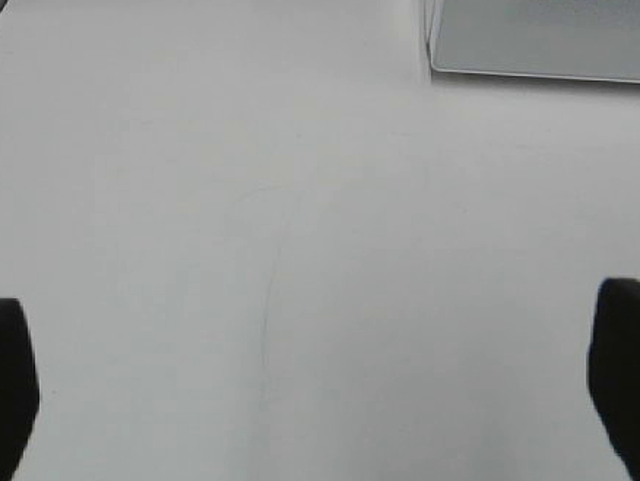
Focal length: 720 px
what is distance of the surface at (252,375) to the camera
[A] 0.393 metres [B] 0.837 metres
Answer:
A
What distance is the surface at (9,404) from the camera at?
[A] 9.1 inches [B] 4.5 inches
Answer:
B
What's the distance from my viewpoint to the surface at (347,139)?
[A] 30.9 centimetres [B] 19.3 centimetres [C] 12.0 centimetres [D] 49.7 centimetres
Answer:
D
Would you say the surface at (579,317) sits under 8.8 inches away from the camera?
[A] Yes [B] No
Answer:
B
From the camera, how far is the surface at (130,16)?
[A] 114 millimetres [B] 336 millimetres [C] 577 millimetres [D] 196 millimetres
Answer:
C
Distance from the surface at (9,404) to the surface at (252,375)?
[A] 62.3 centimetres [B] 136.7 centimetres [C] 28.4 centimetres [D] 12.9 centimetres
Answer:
C
